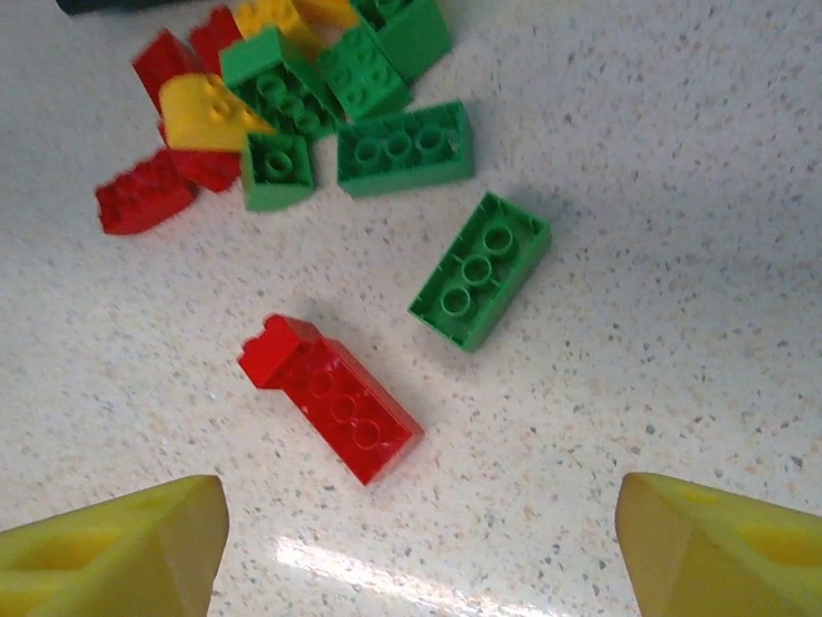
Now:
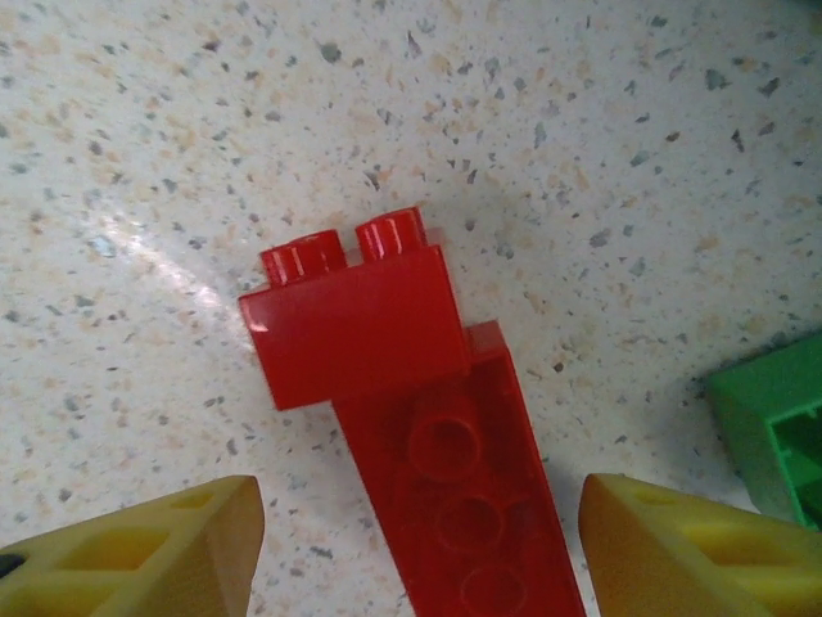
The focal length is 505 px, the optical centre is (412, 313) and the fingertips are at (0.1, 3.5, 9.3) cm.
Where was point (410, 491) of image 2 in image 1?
[317, 407]
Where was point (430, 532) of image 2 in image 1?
[332, 420]
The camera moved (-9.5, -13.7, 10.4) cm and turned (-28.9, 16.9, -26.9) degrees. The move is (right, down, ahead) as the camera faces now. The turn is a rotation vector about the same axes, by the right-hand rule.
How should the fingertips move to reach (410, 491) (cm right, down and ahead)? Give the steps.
In image 1: (317, 407)
Lens distortion: small
With the camera's turn undone = (317, 407) rotated by (28.9, -16.9, 26.9) degrees = (166, 43)
Disparity in y = 43 - 491 = -448 px
Pixels from centre = 43 - 313 = -270 px
Depth = (focal length * move down - pixels from centre * move ahead) / disparity = (505 * (-13.7) - (-270) * 10.4) / (-448) = (-6918.5 - (-2808)) / (-448) = -4110.5 / (-448) = 9.2 cm
Right of the camera = (x - centre x) * depth / focal length = (410 - 412) * 9.2 / 505 = 0.0 cm
Down from the camera = (y - centre y) * depth / focal length = (491 - 313) * 9.2 / 505 = 3.2 cm
From the fingertips = (right, down, depth) - fingertips = (0.0, 3.2, 9.2) - (0.1, 3.5, 9.3) = (-0.1, -0.3, -0.1) cm
Would the fingertips close on that exact spot? yes
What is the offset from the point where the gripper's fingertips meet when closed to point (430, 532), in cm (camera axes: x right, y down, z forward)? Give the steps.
In image 1: (332, 420)
Lens distortion: small
With the camera's turn undone = (332, 420) rotated by (28.9, -16.9, 26.9) degrees = (180, 68)
Disparity in y = 68 - 532 = -464 px
Pixels from centre = 68 - 313 = -245 px
Depth = (focal length * move down - pixels from centre * move ahead) / disparity = (505 * (-13.7) - (-245) * 10.4) / (-464) = (-6918.5 - (-2548)) / (-464) = -4370.5 / (-464) = 9.4 cm
Right of the camera = (x - centre x) * depth / focal length = (430 - 412) * 9.4 / 505 = 0.3 cm
Down from the camera = (y - centre y) * depth / focal length = (532 - 313) * 9.4 / 505 = 4.1 cm
From the fingertips = (right, down, depth) - fingertips = (0.3, 4.1, 9.4) - (0.1, 3.5, 9.3) = (0.2, 0.6, 0.1) cm
Would the fingertips close on that exact spot? yes
